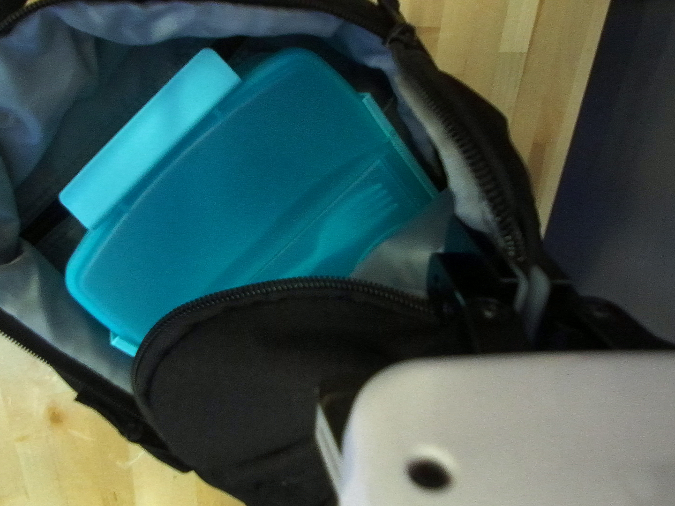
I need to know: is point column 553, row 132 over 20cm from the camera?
Yes.
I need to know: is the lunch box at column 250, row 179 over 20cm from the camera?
Yes.
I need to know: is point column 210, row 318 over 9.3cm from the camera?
Yes.
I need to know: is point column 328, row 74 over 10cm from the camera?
Yes.
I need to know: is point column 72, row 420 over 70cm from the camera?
No.
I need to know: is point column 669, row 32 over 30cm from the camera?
Yes.
